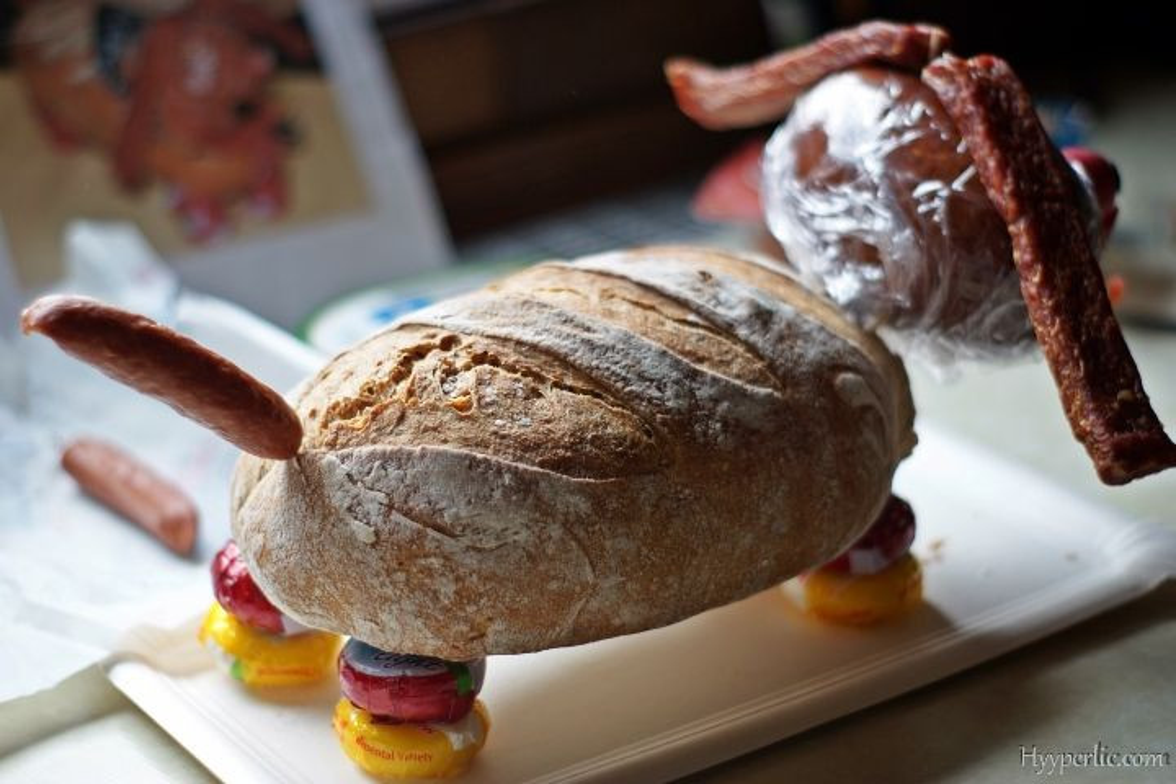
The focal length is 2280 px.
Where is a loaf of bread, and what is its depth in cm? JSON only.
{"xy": [575, 458], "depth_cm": 71.2}
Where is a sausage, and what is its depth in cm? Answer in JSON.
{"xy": [796, 71], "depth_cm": 83.9}
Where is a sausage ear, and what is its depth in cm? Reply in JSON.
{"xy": [1054, 265], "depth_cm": 73.5}
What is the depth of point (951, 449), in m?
0.94
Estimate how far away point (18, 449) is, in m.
1.00
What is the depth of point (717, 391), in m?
0.74
